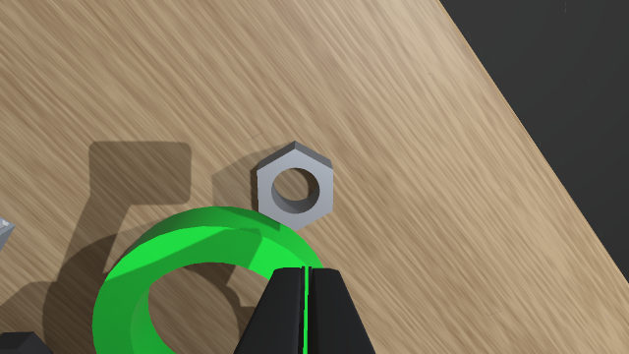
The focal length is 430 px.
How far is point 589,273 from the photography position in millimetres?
222

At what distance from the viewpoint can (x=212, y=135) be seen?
0.194 meters

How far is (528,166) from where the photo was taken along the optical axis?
0.670 feet

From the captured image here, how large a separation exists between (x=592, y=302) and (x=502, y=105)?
0.390 feet

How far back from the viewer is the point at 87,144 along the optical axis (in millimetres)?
193

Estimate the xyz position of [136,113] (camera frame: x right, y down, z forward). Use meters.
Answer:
(-0.078, -0.028, 0.190)

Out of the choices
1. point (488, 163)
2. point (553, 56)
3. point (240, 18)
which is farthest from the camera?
point (553, 56)

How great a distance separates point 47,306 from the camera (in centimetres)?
21.6

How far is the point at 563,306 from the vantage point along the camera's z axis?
8.94 inches

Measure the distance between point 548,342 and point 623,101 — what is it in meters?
0.966

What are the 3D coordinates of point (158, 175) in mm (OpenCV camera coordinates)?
(-71, -1, 199)

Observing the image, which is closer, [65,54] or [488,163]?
[65,54]

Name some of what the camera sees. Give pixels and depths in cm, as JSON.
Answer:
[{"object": "nut", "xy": [289, 207], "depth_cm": 19.4}]

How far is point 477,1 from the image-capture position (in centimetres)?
90.0

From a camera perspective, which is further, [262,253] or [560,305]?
[560,305]

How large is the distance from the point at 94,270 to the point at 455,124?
0.606 ft

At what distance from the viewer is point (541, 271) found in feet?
0.724

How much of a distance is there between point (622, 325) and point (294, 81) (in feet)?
0.708
